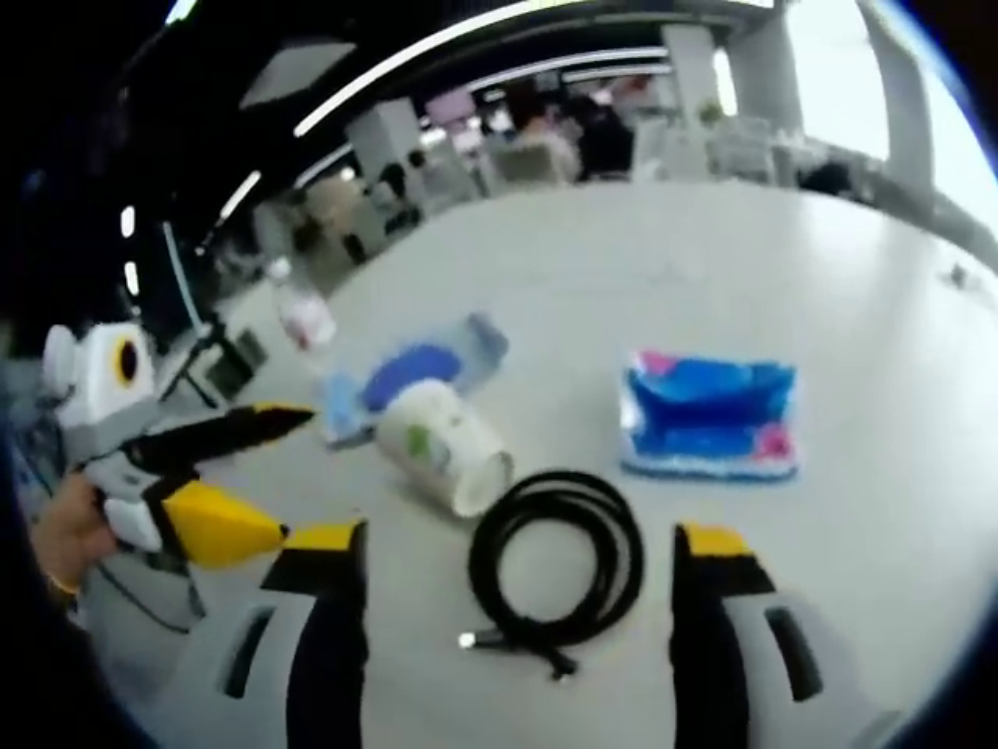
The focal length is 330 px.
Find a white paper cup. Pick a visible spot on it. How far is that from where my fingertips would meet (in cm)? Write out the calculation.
Where the fingertips would meet: at (540, 516), depth ≈ 12.8 cm
White paper cup: at (428, 429), depth ≈ 19.7 cm
Forward = object depth - fingertip depth = 19.7 - 12.8 = 6.9 cm
Right of the fingertips ≈ -6.3 cm
Down from the fingertips ≈ -2.5 cm
Total distance = √(forward² + right² + down²) = √(6.9² + (-6.3)² + (-2.5)²) = 9.7 cm
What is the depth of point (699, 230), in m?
0.444
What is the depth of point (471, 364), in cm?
31.7
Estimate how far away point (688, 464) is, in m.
0.191
